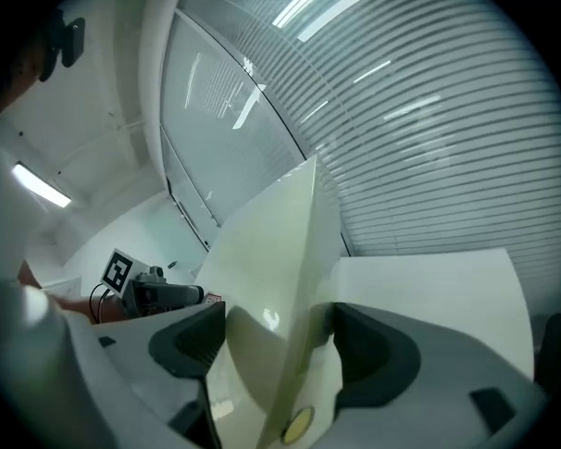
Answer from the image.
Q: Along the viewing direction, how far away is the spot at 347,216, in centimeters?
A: The spot at 347,216 sits about 41.9 cm away.
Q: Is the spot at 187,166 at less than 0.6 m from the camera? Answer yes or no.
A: no
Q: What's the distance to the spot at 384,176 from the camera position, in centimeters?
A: The depth is 29.0 cm.
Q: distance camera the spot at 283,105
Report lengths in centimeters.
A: Somewhere near 34.7 cm.
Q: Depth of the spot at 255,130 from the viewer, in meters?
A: Roughly 0.445 m.
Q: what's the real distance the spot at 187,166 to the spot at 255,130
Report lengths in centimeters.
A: They're about 92.7 cm apart.
